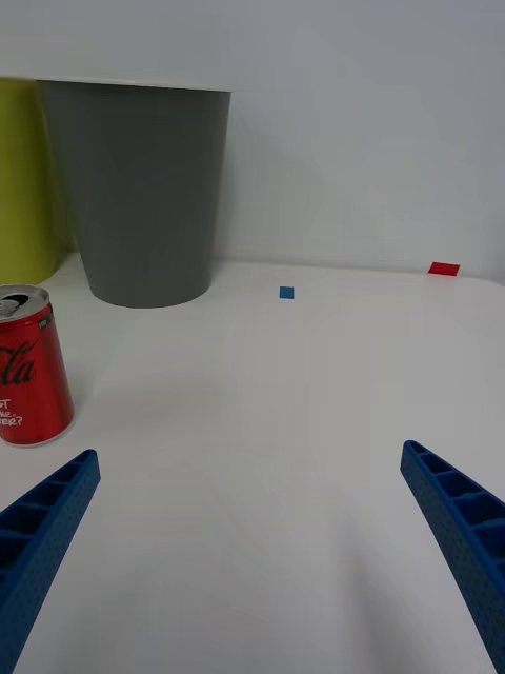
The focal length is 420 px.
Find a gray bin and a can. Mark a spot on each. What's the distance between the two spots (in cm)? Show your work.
Gray bin: at (142, 187), depth ≈ 41.3 cm
Can: at (36, 396), depth ≈ 27.2 cm
Difference across the image ≈ 19.3 cm
Depth difference = 41.3 - 27.2 = 14.1 cm
Total distance = √(difference across the image² + depth difference²) = √(19.3² + 14.1²) = 23.9 cm
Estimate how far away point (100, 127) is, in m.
0.376
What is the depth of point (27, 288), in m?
0.278
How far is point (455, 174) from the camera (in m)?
0.564
